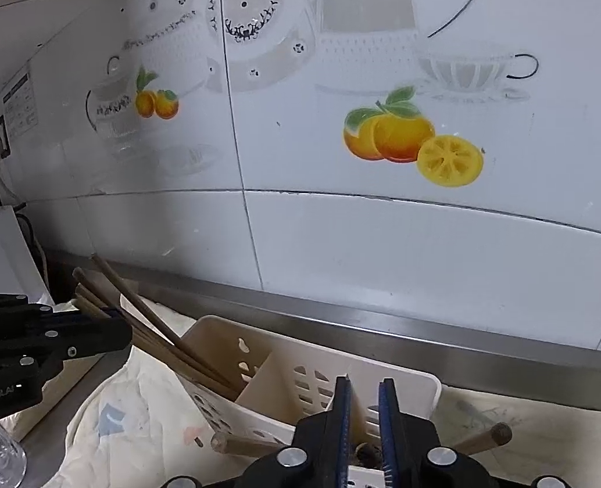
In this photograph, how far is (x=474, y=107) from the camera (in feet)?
0.66

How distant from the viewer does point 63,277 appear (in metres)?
0.57

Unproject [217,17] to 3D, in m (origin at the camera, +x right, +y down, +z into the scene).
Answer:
(-0.076, -0.190, 0.250)

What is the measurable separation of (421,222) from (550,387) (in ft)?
0.60

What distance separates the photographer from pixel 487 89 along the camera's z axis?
0.19 m

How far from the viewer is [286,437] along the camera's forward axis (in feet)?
0.64

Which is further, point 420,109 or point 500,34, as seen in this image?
point 420,109

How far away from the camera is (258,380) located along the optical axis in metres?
0.26

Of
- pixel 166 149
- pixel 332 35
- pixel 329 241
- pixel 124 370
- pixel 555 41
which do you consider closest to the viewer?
pixel 555 41

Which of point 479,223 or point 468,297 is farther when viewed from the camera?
point 468,297

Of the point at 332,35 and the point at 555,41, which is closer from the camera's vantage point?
the point at 555,41

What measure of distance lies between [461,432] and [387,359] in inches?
4.14

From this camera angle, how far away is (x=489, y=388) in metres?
0.26

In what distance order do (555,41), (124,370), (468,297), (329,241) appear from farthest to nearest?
(124,370) → (329,241) → (468,297) → (555,41)

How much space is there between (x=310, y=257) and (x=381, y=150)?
119 mm

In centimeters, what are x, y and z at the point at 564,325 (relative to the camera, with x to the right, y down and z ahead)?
(21.5, 6.1, 23.1)

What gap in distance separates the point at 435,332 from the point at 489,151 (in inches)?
6.20

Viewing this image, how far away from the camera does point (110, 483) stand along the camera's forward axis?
28.4 centimetres

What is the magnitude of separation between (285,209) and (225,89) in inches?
4.66

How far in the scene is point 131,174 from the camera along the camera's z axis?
38.3 centimetres

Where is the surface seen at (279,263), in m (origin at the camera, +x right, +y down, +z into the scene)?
(-0.020, 0.018, 0.343)

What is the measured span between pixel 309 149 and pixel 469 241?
141mm

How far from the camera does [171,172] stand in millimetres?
352
